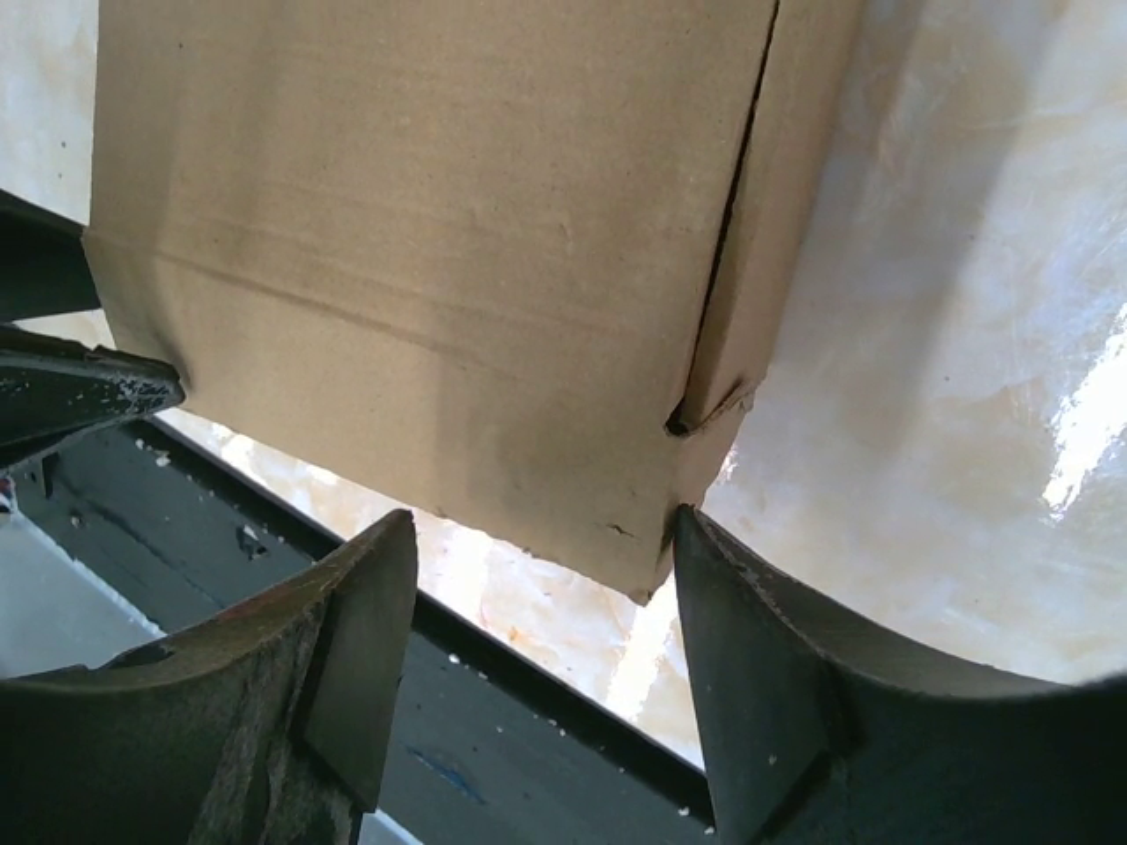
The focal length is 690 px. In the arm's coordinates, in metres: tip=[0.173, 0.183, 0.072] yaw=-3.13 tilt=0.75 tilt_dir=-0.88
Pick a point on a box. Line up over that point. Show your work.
Box: at (460, 250)
Where the gripper would land: (561, 511)
Gap right in the picture ≈ -0.022 m
Gap up in the picture ≈ 0.056 m
Picture right, in the arm's axes = (cos(yaw), sin(yaw)) = (cos(-3.13), sin(-3.13)) = (-1.000, -0.012)
Picture up, in the arm's axes = (-sin(yaw), cos(yaw)) = (0.012, -1.000)
Move = gap right * picture right + gap up * picture up = -0.022 * (-1.000, -0.012) + 0.056 * (0.012, -1.000) = (0.023, -0.056) m
Target = tip + move = (0.173, 0.183) + (0.023, -0.056) = (0.196, 0.127) m
Length of the move = sqrt(0.023^2 + (-0.056)^2) = 0.061 m
Lined up already (within 0.02 m)? 0.061 >= 0.02, so no
